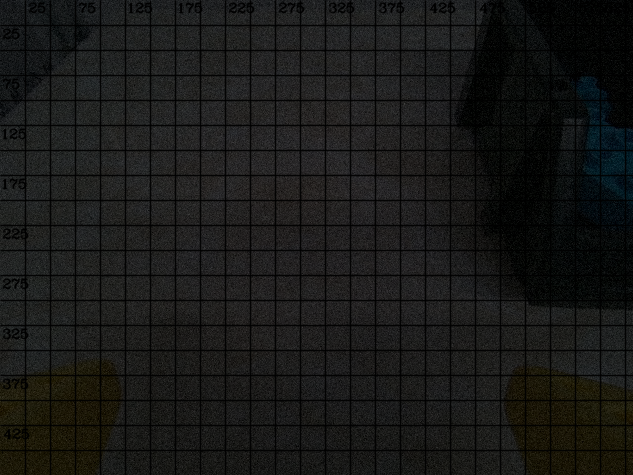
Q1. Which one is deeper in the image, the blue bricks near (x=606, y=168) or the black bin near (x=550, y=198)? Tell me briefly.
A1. The blue bricks.

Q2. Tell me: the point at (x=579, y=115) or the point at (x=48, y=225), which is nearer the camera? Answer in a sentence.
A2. The point at (x=579, y=115) is nearer the lens.

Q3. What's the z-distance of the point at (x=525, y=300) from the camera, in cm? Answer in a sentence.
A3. I'd say 17.0 centimetres.

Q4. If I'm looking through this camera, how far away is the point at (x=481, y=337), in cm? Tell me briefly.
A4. Looks like 16.0 centimetres.

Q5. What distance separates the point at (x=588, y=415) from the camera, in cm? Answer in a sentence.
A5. I'd say 6.8 centimetres.

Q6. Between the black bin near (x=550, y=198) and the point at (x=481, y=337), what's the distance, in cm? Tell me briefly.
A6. 6.2 centimetres or so.

